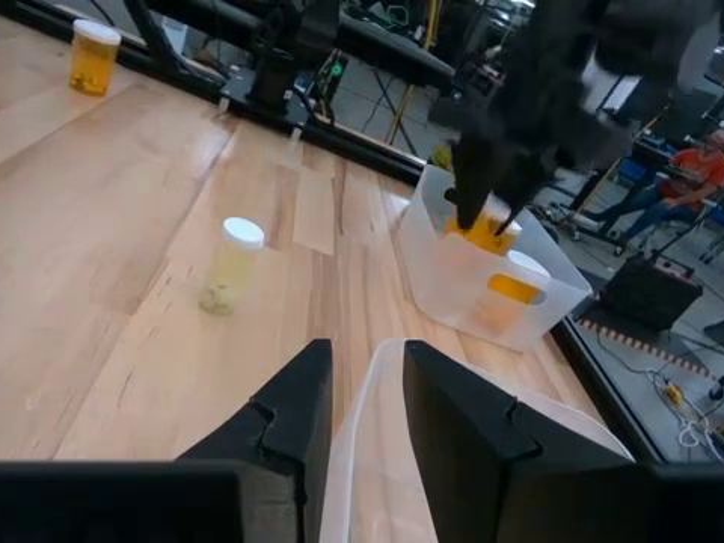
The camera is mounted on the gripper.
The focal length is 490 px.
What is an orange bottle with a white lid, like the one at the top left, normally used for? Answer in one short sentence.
It is normally used to hold pills or other medicine.

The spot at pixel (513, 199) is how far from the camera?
45.8 centimeters

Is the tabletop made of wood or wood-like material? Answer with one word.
Yes

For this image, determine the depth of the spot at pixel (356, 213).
57.5 centimeters

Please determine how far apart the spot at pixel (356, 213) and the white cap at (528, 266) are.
21.4 centimeters

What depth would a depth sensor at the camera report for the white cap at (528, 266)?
43.9 centimeters

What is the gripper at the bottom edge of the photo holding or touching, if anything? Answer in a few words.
The rim of a translucent bin

